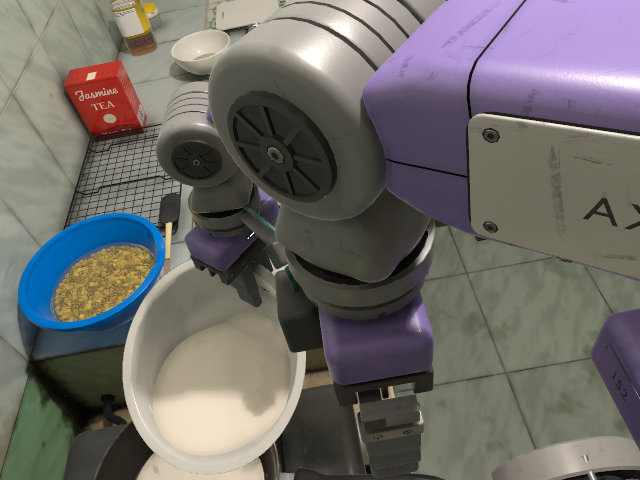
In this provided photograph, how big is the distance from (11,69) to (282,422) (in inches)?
32.03

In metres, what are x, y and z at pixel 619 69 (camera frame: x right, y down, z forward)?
(0.064, -0.036, 0.112)

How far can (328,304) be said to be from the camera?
23.9 cm

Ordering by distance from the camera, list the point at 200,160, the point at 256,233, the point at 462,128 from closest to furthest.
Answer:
the point at 462,128 < the point at 200,160 < the point at 256,233

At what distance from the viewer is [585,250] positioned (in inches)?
5.31

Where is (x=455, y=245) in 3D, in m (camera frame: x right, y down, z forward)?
(0.513, 0.021, 1.998)

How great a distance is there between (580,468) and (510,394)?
487mm

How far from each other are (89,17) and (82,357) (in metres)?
0.927

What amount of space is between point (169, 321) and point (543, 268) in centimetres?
156.0

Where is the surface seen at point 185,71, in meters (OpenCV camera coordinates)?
(-0.350, -0.439, 1.374)

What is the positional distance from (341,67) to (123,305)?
2.267 ft

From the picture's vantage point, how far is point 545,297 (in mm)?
1794

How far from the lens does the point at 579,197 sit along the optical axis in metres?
0.125

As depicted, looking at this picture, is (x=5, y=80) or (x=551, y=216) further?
(x=5, y=80)

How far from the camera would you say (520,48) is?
12.6 cm

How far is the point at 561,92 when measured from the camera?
0.115 m

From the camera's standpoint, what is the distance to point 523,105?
0.119 metres

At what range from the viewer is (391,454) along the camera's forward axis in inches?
11.21

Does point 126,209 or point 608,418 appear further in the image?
point 608,418

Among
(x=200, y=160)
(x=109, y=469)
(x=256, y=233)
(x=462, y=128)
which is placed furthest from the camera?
(x=109, y=469)

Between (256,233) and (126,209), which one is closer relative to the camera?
(256,233)

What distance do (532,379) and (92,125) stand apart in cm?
141.2

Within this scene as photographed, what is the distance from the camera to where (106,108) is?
115.4 centimetres
